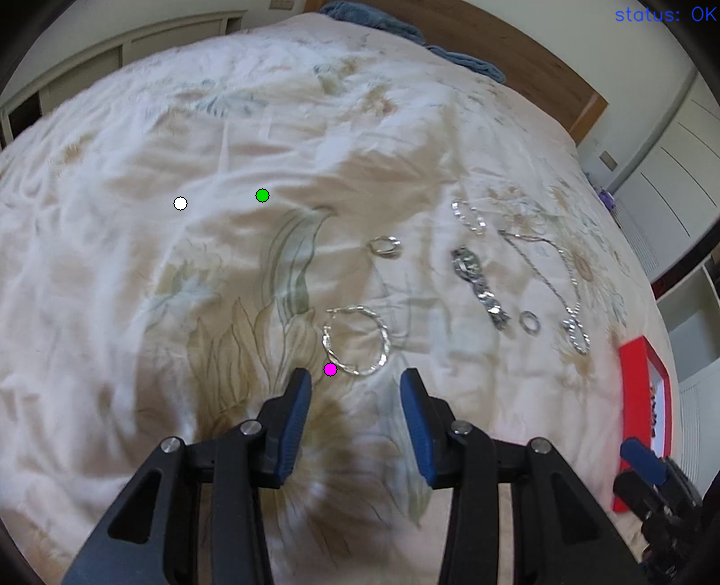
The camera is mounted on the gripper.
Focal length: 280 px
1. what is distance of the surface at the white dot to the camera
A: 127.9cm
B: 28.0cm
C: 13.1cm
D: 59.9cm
C
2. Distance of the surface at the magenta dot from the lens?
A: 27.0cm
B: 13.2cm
B
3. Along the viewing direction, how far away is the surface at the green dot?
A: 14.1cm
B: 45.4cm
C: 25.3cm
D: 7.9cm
A
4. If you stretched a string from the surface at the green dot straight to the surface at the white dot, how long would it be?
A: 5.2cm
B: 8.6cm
A
